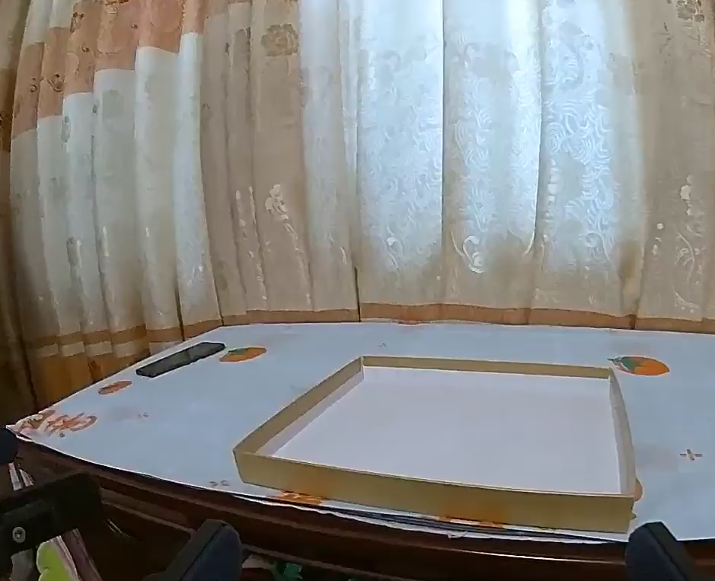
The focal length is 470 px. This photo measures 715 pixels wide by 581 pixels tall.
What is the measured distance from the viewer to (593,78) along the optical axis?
644 millimetres

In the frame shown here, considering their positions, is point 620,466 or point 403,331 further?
point 403,331

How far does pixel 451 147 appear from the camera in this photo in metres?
0.760

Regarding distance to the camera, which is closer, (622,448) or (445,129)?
(622,448)

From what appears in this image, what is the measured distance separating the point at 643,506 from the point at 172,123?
1083mm

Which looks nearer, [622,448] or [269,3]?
[622,448]

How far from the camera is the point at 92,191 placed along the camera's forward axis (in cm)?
105.7

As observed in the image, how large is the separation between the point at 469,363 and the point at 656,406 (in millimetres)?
221

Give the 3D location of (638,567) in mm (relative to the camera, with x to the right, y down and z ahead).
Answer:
(61, 59, 75)

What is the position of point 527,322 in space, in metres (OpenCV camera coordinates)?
(0.298, 0.051, 0.788)

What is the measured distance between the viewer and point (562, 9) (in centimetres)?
62.6

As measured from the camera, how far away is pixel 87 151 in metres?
1.049

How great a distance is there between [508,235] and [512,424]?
1.432 ft

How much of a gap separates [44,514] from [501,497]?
0.838 ft

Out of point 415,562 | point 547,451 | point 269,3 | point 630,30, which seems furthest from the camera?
point 269,3

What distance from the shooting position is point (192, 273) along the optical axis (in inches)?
40.13

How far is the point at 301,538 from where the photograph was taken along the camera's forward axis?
1.002 feet

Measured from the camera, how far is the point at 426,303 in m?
0.855

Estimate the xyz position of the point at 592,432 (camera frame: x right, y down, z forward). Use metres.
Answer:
(0.213, 0.124, 0.374)

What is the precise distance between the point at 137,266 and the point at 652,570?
1.156 metres

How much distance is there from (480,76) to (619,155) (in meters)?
0.264

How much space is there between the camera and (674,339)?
0.630 metres

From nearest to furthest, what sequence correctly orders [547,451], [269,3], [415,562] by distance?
[415,562] → [547,451] → [269,3]
